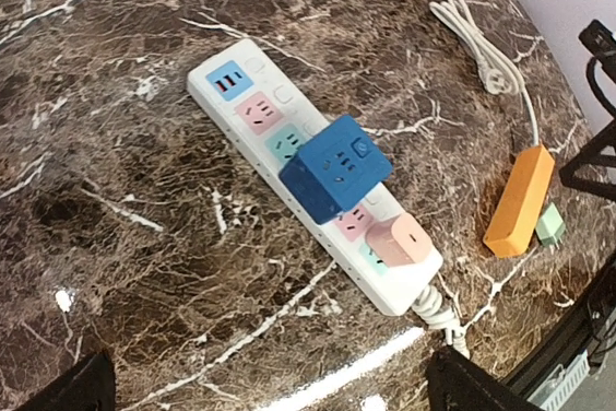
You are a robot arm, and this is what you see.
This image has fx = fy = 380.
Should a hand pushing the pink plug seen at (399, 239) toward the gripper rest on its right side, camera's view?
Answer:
yes
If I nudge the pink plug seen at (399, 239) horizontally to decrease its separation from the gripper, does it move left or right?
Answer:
left
